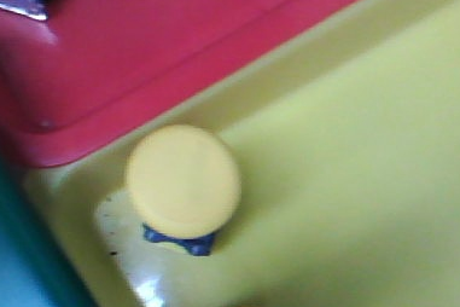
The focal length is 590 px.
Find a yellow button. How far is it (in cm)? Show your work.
Pixel: (182, 180)
Edges: (157, 129), (208, 232)
Size in pixels = √((208 - 157)² + (232 - 129)²) = 115 px
Physical size ≈ 3.8 cm
Depth = focal length · physical size / size in pixels = 590 · 3.8 / 115 = 19.5 cm
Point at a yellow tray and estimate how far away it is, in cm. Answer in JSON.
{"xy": [419, 144], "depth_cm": 28.0}
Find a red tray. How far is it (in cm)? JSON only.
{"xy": [147, 27], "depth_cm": 28.0}
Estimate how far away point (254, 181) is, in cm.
27.5
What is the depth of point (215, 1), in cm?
28.2
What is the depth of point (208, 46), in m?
0.279
